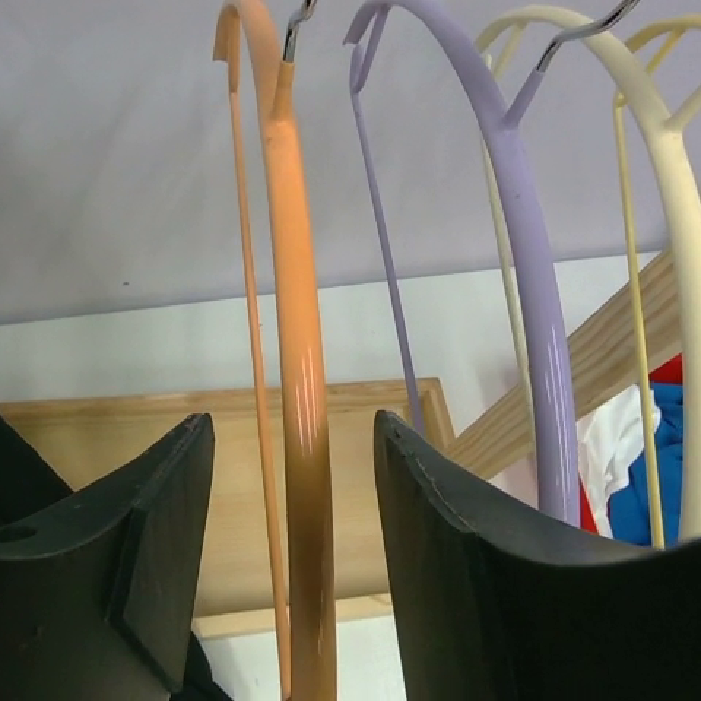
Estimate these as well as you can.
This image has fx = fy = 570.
By how much should the gripper move forward to bring its tips level with the metal hook at (580,32) (centimetres)? Return JSON. -> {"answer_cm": 14.0}
Right or left: which way to slide the gripper toward the metal hook at (580,32)? Return JSON. -> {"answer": "right"}
